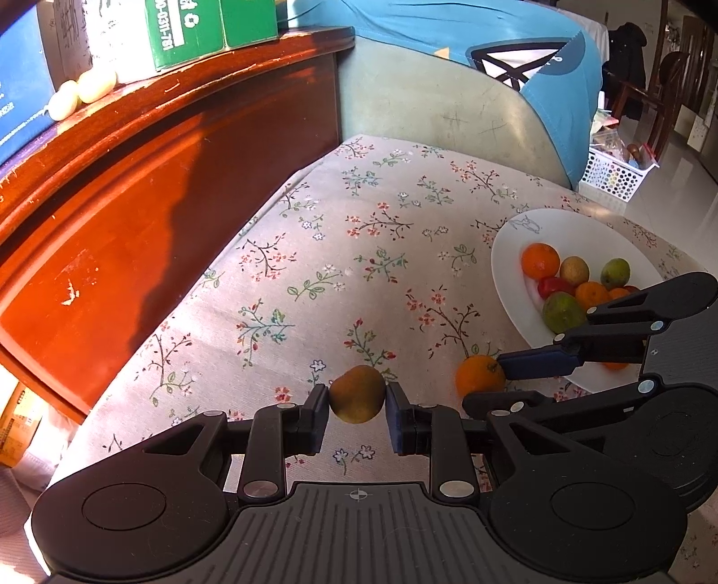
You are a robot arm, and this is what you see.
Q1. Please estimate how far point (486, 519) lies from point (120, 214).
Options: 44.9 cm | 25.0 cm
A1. 25.0 cm

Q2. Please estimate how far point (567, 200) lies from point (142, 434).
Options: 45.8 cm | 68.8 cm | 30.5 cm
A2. 45.8 cm

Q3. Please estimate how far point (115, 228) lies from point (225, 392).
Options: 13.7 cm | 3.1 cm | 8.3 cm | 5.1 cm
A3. 13.7 cm

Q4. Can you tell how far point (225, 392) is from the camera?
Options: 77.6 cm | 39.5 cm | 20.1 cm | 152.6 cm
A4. 20.1 cm

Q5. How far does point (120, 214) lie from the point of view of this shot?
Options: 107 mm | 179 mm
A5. 179 mm

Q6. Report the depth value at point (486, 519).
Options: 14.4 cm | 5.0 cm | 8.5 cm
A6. 5.0 cm

